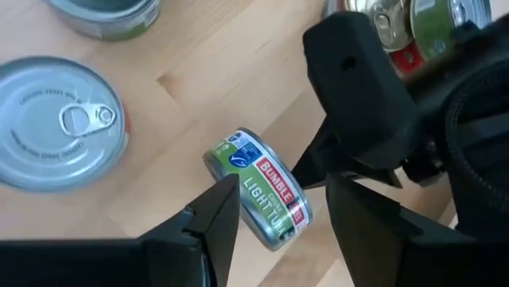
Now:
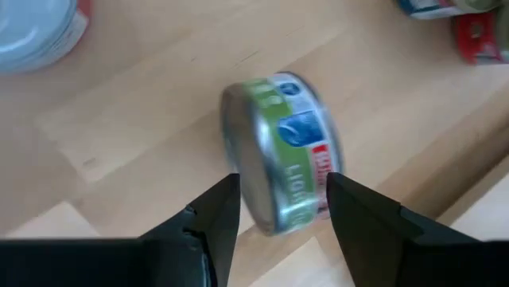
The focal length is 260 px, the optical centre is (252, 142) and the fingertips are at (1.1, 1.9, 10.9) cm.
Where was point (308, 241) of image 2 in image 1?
[332, 265]
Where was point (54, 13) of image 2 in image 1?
[112, 137]
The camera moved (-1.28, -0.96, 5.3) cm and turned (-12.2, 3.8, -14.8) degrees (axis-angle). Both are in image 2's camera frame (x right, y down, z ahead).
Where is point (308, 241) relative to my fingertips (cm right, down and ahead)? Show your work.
In image 1: (332, 265)
Lens distortion: small
Without the rotation = (332, 265) rotated by (12.2, -3.8, 14.8) degrees = (284, 214)
Parallax in y = 214 - 241 = -27 px
Pixels from centre = 214 - 142 = 72 px
Depth = (focal length * move down - pixels from centre * move ahead) / parallax = (260 * (-0.96) - 72 * 5.3) / (-27) = (-249.6 - 381.6) / (-27) = -631.2 / (-27) = 23.4 cm
Right of the camera = (x - centre x) * depth / focal length = (308 - 252) * 23.4 / 260 = 5.0 cm
Down from the camera = (y - centre y) * depth / focal length = (241 - 142) * 23.4 / 260 = 8.9 cm
From the fingertips = (right, down, depth) - fingertips = (5.0, 8.9, 23.4) - (1.1, 1.9, 10.9) = (3.9, 7.0, 12.5) cm
Is that point where the fingertips would close? no
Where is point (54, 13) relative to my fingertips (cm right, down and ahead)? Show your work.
In image 1: (112, 137)
Lens distortion: small
Without the rotation = (112, 137) rotated by (12.2, -3.8, 14.8) degrees = (96, 38)
Parallax in x = 96 - 54 = 42 px
Pixels from centre = 96 - 252 = -156 px
Depth = (focal length * move right - pixels from centre * move ahead) / parallax = (260 * (-1.28) - (-156) * 5.3) / 42 = (-332.8 - (-826.8)) / 42 = 494 / 42 = 11.8 cm
Right of the camera = (x - centre x) * depth / focal length = (54 - 252) * 11.8 / 260 = -9.0 cm
Down from the camera = (y - centre y) * depth / focal length = (13 - 142) * 11.8 / 260 = -5.9 cm
From the fingertips = (right, down, depth) - fingertips = (-9.0, -5.9, 11.8) - (1.1, 1.9, 10.9) = (-10.1, -7.8, 0.9) cm
Is that point where the fingertips would close? no
